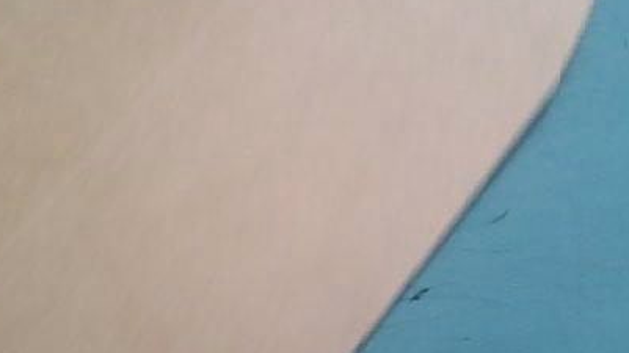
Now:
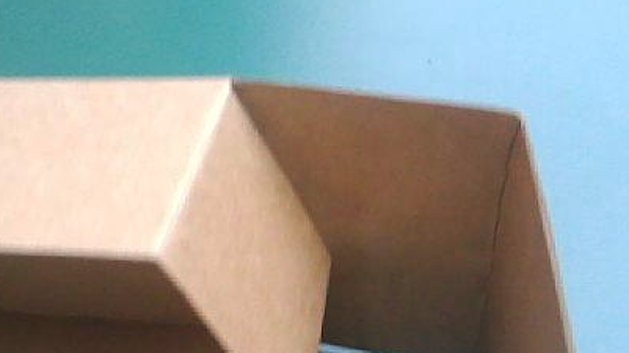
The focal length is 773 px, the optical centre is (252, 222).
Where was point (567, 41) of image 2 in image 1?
out of view
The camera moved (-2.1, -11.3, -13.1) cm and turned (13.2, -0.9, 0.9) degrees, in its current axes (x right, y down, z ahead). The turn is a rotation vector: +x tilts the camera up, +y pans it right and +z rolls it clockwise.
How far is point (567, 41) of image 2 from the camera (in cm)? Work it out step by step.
Same point in image 1: out of view, so can't triangulate
Depth ≈ 51.6 cm
